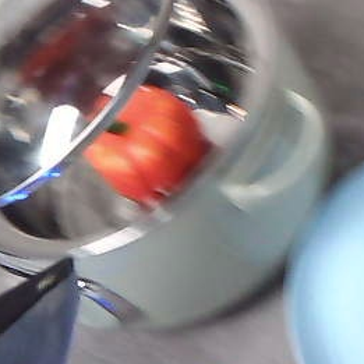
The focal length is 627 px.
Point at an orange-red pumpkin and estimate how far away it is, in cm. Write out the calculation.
Pixel: (149, 142)
Endpoints: (116, 190), (187, 106)
Size in pixels = √((187 − 116)² + (190 − 106)²) = 110 px
Real size ≈ 7.4 cm
Distance from the camera = focal length × real size ÷ size in pixels = 627 × 7.4 ÷ 110 = 42.2 cm
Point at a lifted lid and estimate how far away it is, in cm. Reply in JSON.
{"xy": [31, 29], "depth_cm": 43.7}
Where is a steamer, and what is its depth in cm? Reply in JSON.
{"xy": [211, 225], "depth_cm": 35.1}
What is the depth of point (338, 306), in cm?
40.5
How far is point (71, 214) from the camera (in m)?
0.455
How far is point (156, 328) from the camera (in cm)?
40.8
